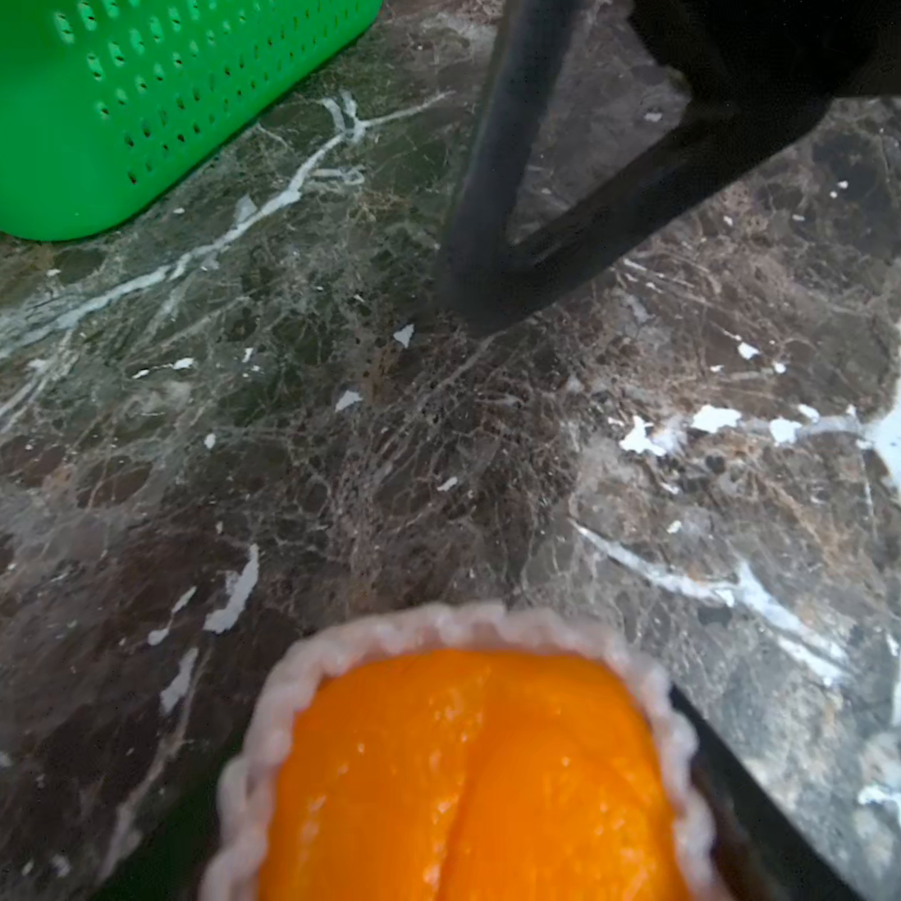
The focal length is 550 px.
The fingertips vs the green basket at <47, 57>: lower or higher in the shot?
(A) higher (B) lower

B

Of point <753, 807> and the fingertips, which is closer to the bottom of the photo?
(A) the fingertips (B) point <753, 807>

B

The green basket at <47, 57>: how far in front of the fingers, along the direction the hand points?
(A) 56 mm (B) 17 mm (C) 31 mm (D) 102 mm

D

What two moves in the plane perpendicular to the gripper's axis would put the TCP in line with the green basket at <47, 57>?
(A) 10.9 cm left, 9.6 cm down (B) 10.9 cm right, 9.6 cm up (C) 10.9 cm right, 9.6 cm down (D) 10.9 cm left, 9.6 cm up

D

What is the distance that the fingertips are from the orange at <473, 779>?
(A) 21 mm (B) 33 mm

B

